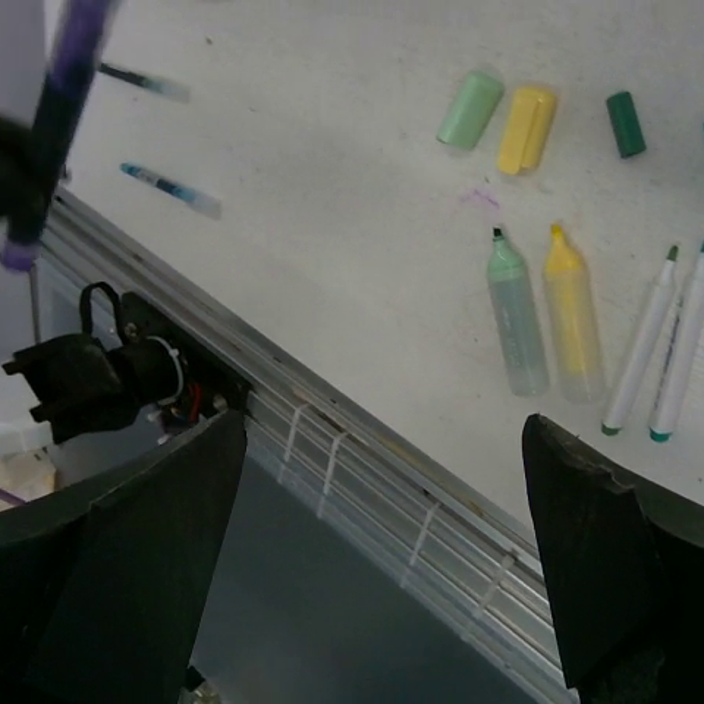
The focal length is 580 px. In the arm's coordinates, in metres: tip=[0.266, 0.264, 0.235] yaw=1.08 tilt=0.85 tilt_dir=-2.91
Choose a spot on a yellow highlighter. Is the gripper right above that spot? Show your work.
Yellow highlighter: pixel (568, 286)
Spot straight below the gripper: (633, 303)
Gap right in the image ≈ -0.033 m
Gap up in the image ≈ 0.007 m
Image right, in the arm's axes = (cos(yaw), sin(yaw)) = (cos(1.08), sin(1.08)) = (0.471, 0.882)
Image up, in the arm's axes = (-sin(yaw), cos(yaw)) = (-0.882, 0.471)
Move = gap right * image right + gap up * image up = -0.033 * (0.471, 0.882) + 0.007 * (-0.882, 0.471) = (-0.022, -0.026) m
Target = tip + move = (0.266, 0.264) + (-0.022, -0.026) = (0.244, 0.238) m
Length of the move = sqrt((-0.022)^2 + (-0.026)^2) = 0.034 m
Lined up (within 0.02 m)? 0.034 >= 0.02, so no
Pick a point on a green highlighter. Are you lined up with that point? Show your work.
Green highlighter: pixel (475, 101)
Spot straight below the gripper: (633, 303)
Gap right in the image ≈ -0.091 m
Gap up in the image ≈ 0.107 m
Image right, in the arm's axes = (cos(yaw), sin(yaw)) = (cos(1.08), sin(1.08)) = (0.471, 0.882)
Image up, in the arm's axes = (-sin(yaw), cos(yaw)) = (-0.882, 0.471)
Move = gap right * image right + gap up * image up = -0.091 * (0.471, 0.882) + 0.107 * (-0.882, 0.471) = (-0.137, -0.030) m
Target = tip + move = (0.266, 0.264) + (-0.137, -0.030) = (0.129, 0.234) m
Length of the move = sqrt((-0.137)^2 + (-0.030)^2) = 0.140 m
Lined up (within 0.02 m)? 0.140 >= 0.02, so no
